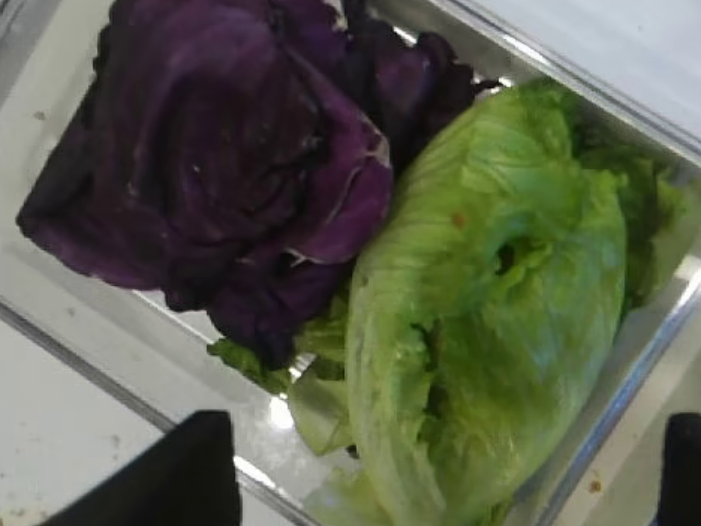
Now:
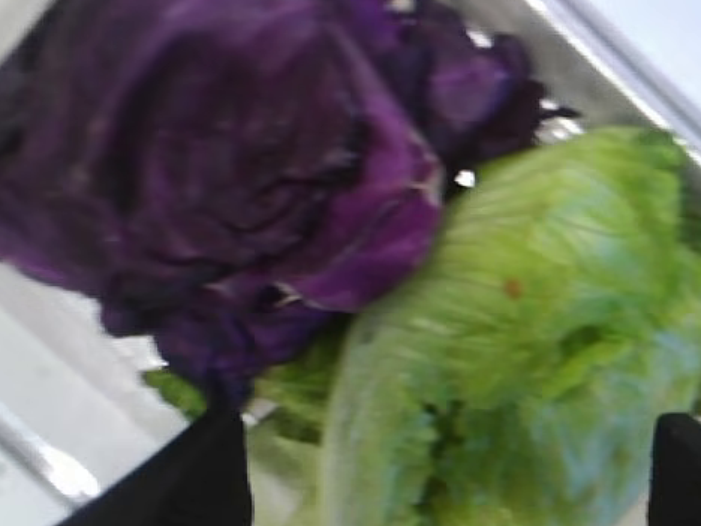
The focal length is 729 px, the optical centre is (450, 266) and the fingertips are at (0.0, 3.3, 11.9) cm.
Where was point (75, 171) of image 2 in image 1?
[130, 189]
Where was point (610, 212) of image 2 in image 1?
[520, 148]
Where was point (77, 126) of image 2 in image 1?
[125, 156]
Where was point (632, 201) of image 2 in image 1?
[535, 137]
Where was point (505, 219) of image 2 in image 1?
[444, 169]
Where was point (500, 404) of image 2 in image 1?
[467, 314]
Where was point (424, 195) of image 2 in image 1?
[377, 160]
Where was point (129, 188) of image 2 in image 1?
[168, 194]
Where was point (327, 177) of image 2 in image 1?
[304, 160]
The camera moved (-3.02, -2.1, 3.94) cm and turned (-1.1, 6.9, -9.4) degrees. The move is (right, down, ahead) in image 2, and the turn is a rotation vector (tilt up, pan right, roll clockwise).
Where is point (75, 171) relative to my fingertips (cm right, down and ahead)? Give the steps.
Same point in image 1: (130, 189)
Lens distortion: small
Corrected for the turn = (130, 189) rotated by (1.1, -6.9, 9.4) degrees = (38, 107)
Disparity in y = 107 − 171 = -64 px
Pixels from centre = 107 − 266 = -159 px
Depth = (focal length × move down − pixels from centre × move ahead) / disparity = (729 × (-2.1) − (-159) × 3.94) / (-64) = (-1530.9 − (-626.46)) / (-64) = -904.44 / (-64) = 14.1 cm
Right of the camera = (x − centre x) × depth / focal length = (75 − 450) × 14.1 / 729 = -7.3 cm
Down from the camera = (y − centre y) × depth / focal length = (171 − 266) × 14.1 / 729 = -1.8 cm
Offset = (right, down, depth) − fingertips = (-7.3, -1.8, 14.1) − (0.0, 3.3, 11.9) = (-7.3, -5.1, 2.2) cm
Between the fingers? no
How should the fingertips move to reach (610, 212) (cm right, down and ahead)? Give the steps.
Same point in image 1: (520, 148)
Lens distortion: small
Corrected for the turn = (520, 148) rotated by (1.1, -6.9, 9.4) degrees = (452, 140)
Disparity in x = 452 − 610 = -158 px
Pixels from centre = 452 − 450 = 2 px
Depth = (focal length × move right − pixels from centre × move ahead) / disparity = (729 × (-3.02) − 2 × 3.94) / (-158) = (-2201.58 − 7.88) / (-158) = -2209.46 / (-158) = 14.0 cm
Right of the camera = (x − centre x) × depth / focal length = (610 − 450) × 14.0 / 729 = 3.1 cm
Down from the camera = (y − centre y) × depth / focal length = (212 − 266) × 14.0 / 729 = -1.0 cm
Offset = (right, down, depth) − fingertips = (3.1, -1.0, 14.0) − (0.0, 3.3, 11.9) = (3.1, -4.3, 2.1) cm
Between the fingers? no
